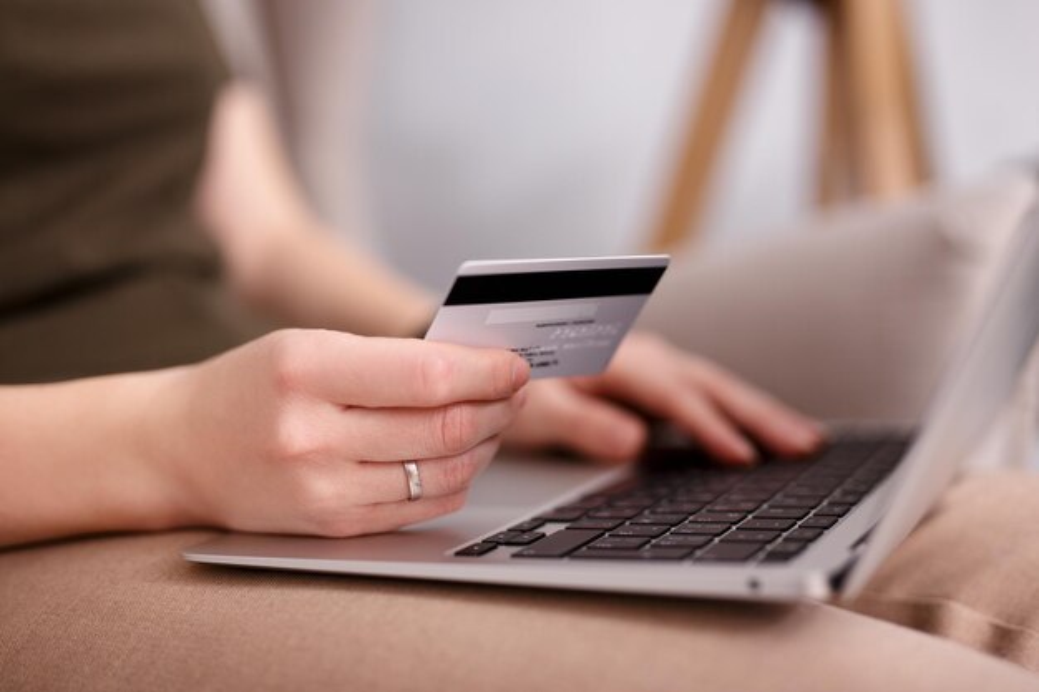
Operator: Give me the longest visible dimension of the credit card seen at (548, 309). Measure in mm.
Robot: Approx. 87 mm.
Operator: How far away does the laptop keyboard seen at (704, 508) sit from the point where this was shot (mm)?
Robot: Approx. 706 mm.
